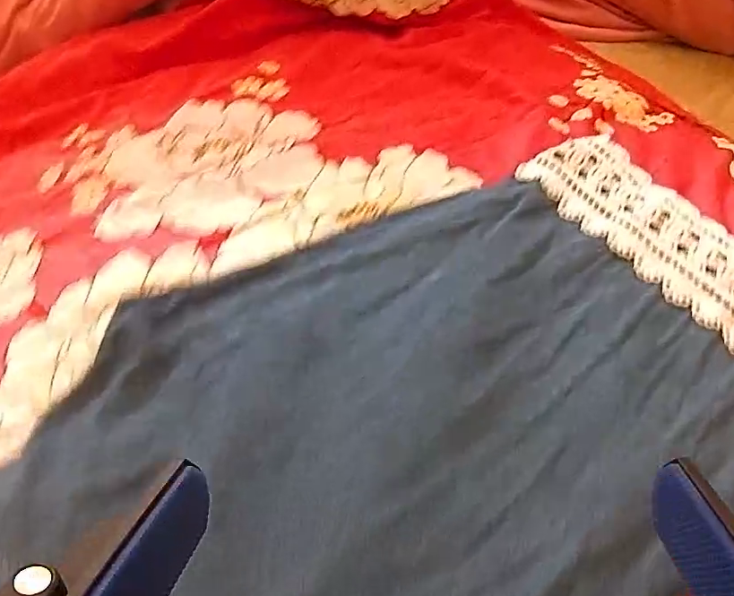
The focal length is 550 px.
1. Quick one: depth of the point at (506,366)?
About 20.9cm
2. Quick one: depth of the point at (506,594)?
About 14.5cm
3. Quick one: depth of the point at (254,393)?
About 21.0cm
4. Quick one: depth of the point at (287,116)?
About 39.5cm
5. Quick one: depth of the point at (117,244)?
About 30.5cm
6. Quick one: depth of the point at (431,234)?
About 27.1cm
